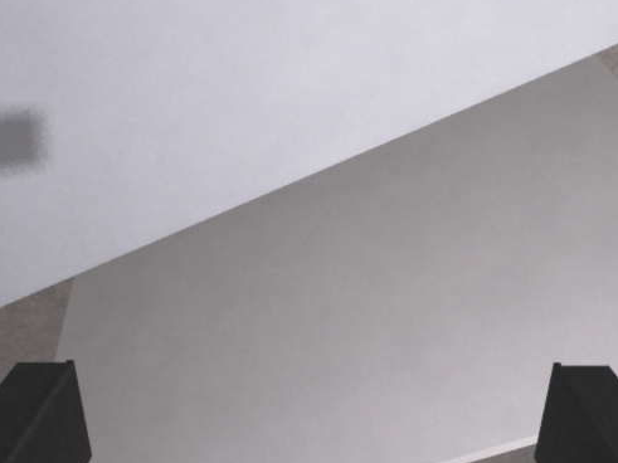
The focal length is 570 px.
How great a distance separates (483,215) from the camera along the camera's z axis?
27.76 inches

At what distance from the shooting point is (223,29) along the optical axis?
378mm

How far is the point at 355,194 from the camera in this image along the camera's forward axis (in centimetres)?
82.8

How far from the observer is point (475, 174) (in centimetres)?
75.4

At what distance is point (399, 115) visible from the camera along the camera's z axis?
0.441 metres

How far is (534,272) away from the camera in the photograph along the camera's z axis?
0.627 m

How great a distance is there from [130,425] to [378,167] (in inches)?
19.29

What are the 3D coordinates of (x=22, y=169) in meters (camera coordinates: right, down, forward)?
(-0.218, -0.047, 0.440)

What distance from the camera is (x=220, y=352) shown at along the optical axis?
0.750 metres

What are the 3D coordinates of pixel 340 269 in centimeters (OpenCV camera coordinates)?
(4.2, 5.0, 75.1)

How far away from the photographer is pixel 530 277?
625mm

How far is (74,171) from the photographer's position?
44.7 centimetres

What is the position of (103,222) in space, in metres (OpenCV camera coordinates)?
(-0.173, -0.008, 0.487)

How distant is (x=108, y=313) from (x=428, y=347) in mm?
523

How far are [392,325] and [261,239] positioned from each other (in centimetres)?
27.3

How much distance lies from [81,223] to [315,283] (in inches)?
13.55
